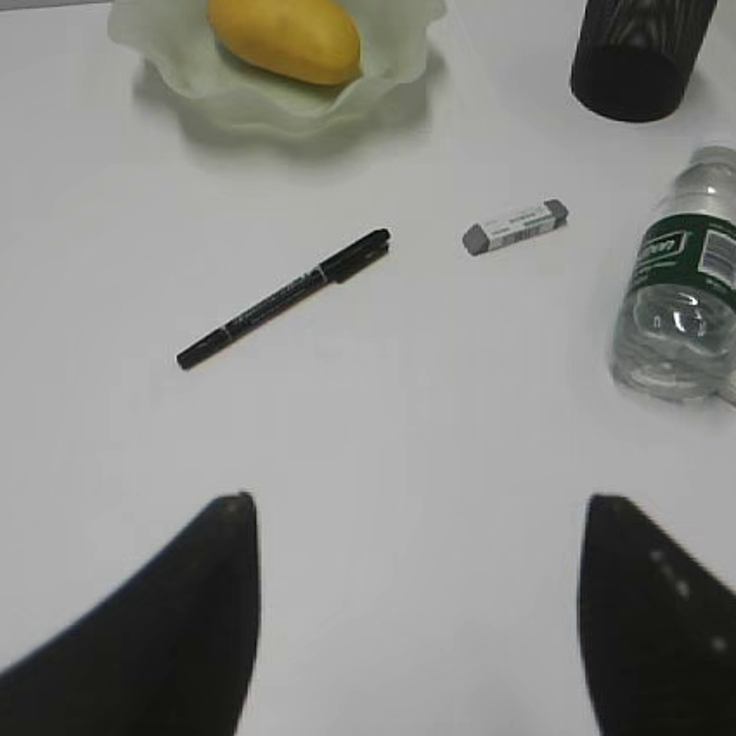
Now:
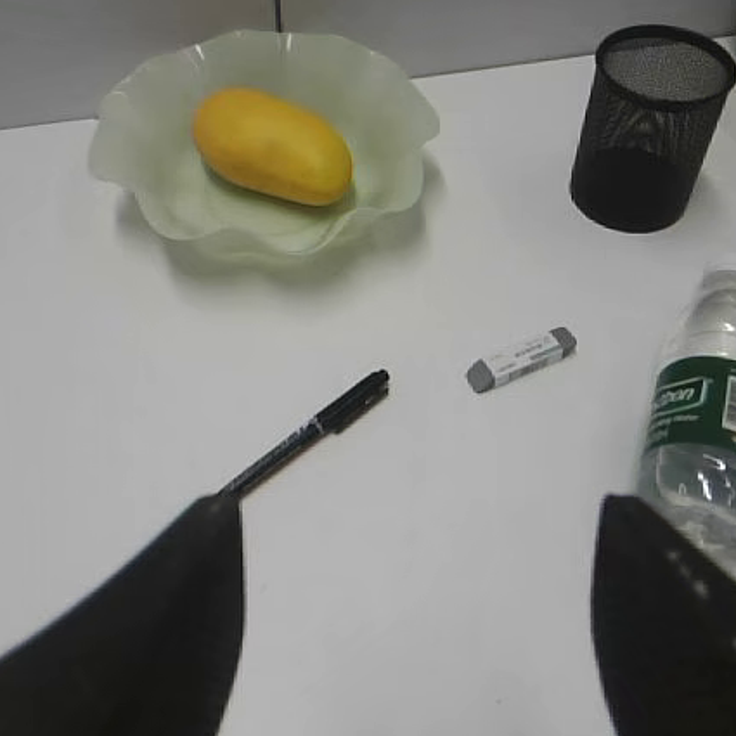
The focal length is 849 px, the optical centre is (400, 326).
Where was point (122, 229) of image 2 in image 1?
[138, 101]
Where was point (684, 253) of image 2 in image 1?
[677, 142]
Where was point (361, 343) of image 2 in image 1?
[363, 206]
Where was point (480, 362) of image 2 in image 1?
[476, 227]
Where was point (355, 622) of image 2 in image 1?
[350, 438]
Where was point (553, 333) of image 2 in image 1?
[546, 204]
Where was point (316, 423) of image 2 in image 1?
[319, 270]
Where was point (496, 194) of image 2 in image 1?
[498, 84]
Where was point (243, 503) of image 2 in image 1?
[249, 337]
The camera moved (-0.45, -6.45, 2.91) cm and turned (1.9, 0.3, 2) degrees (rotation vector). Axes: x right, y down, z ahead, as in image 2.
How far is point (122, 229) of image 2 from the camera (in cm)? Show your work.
Same point in image 1: (138, 101)
Lens distortion: small
Without the rotation = (138, 101) rotated by (-1.9, -0.3, -2) degrees = (128, 140)
Disparity in y = 140 - 229 = -89 px
Pixels from centre = 140 - 326 = -186 px
Depth = (focal length * move down - pixels from centre * move ahead) / disparity = (849 * (-6.45) - (-186) * 2.91) / (-89) = (-5476.05 - (-541.26)) / (-89) = -4934.79 / (-89) = 55.4 cm
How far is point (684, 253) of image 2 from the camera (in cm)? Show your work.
Same point in image 1: (677, 142)
Lens distortion: small
Without the rotation = (677, 142) rotated by (-1.9, -0.3, -2) degrees = (664, 162)
Disparity in y = 162 - 253 = -91 px
Pixels from centre = 162 - 326 = -164 px
Depth = (focal length * move down - pixels from centre * move ahead) / disparity = (849 * (-6.45) - (-164) * 2.91) / (-91) = (-5476.05 - (-477.24)) / (-91) = -4998.81 / (-91) = 54.9 cm
